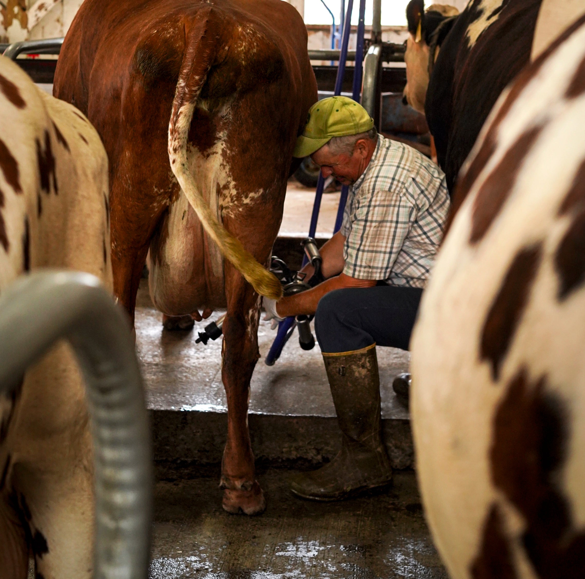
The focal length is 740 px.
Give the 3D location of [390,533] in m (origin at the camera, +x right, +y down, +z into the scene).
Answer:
(0.31, 0.78, 2.34)

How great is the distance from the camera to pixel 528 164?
2.02ft

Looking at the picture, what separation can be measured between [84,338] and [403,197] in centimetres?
205

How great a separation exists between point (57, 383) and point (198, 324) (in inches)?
117

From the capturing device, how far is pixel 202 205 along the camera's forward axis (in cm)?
201

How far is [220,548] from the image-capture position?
7.39ft

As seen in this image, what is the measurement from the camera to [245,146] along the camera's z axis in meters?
2.29

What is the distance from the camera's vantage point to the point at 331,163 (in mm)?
2600

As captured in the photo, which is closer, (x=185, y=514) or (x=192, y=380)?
(x=185, y=514)

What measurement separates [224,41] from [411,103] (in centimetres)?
223

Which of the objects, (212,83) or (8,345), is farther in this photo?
(212,83)

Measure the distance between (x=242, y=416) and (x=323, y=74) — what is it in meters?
2.40

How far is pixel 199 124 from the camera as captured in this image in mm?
2244

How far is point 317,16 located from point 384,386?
1119cm

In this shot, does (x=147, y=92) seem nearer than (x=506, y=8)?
Yes

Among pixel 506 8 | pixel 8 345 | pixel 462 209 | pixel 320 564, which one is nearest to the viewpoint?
pixel 8 345

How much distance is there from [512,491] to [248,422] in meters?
2.16

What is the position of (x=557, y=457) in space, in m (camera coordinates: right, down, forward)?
(0.20, 0.13, 0.55)

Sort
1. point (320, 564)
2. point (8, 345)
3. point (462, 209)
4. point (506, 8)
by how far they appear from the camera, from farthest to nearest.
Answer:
point (506, 8) → point (320, 564) → point (462, 209) → point (8, 345)

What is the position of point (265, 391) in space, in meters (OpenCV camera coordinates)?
(-0.11, 0.42, 3.01)

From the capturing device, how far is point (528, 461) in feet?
1.86

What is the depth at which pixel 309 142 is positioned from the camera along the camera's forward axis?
2.56 meters

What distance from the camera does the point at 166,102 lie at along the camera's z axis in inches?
86.7
